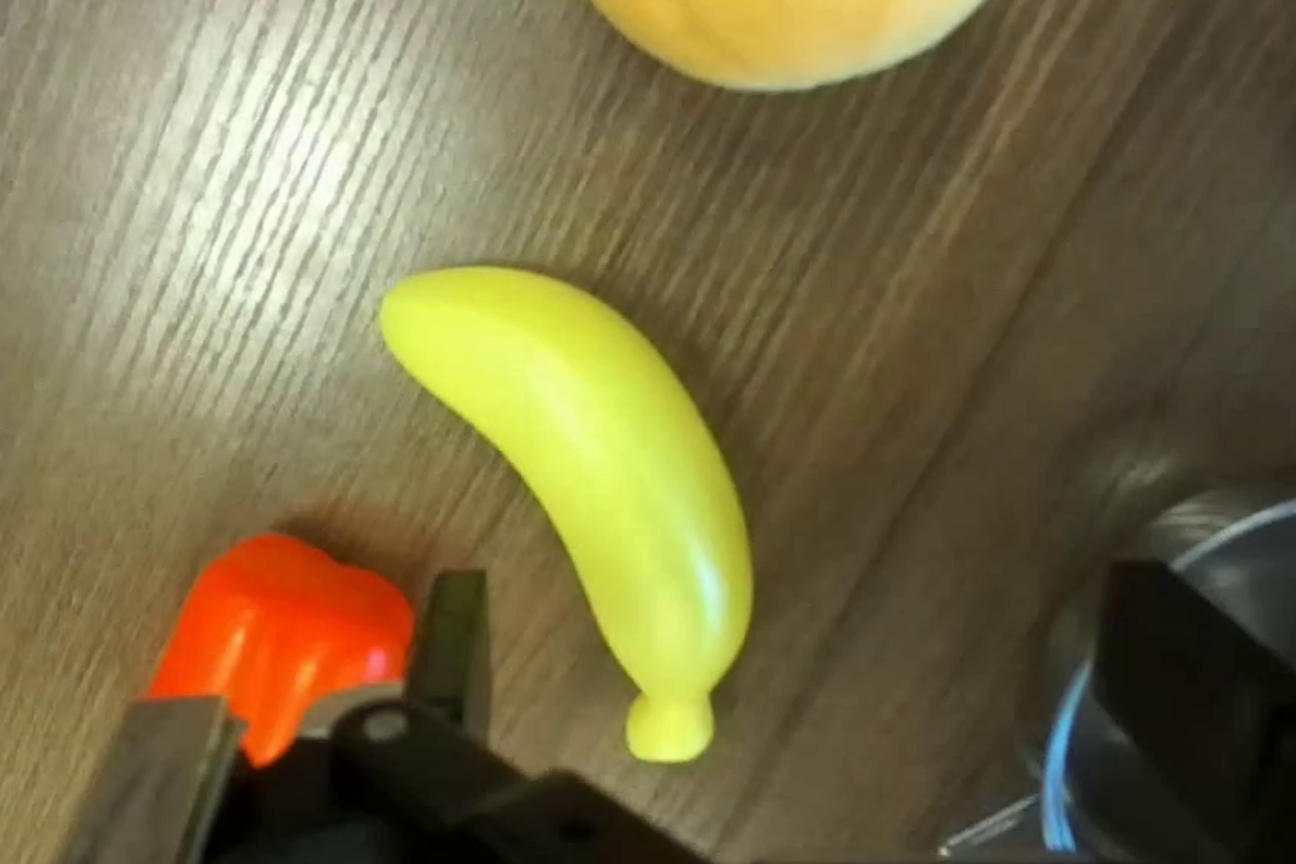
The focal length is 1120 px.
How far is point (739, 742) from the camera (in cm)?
22.7
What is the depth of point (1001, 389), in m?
0.199
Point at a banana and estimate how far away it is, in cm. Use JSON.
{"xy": [526, 354], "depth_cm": 18.9}
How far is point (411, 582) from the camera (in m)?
0.221
